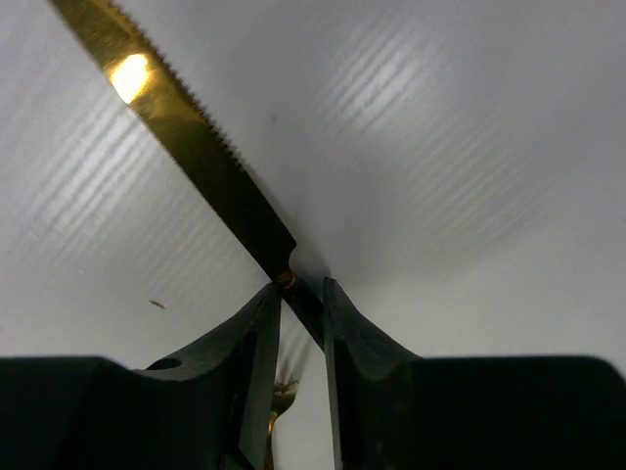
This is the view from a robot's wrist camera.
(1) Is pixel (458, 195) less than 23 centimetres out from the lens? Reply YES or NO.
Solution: YES
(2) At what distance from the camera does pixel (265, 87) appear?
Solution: 11.3 centimetres
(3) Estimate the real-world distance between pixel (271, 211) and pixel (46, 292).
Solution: 8.8 centimetres
